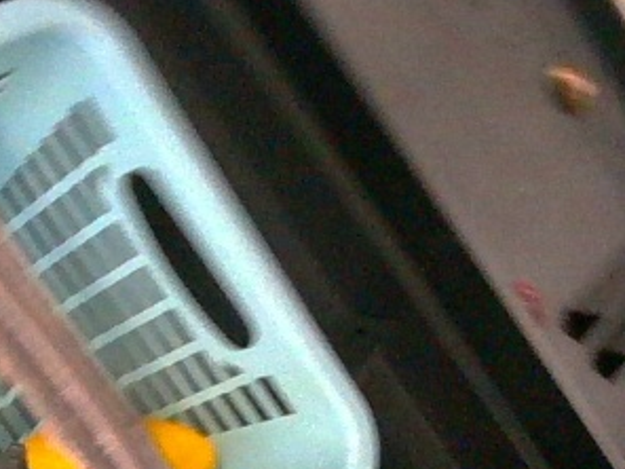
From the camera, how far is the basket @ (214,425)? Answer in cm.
The depth is 48.5 cm.
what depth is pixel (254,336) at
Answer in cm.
It's 44.1 cm away.
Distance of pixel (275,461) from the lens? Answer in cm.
Roughly 45.4 cm from the viewpoint.
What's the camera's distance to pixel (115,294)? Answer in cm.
I'd say 47.1 cm.
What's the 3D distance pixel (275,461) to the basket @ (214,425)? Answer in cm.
They're about 5.0 cm apart.
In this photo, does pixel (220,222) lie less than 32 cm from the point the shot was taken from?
no
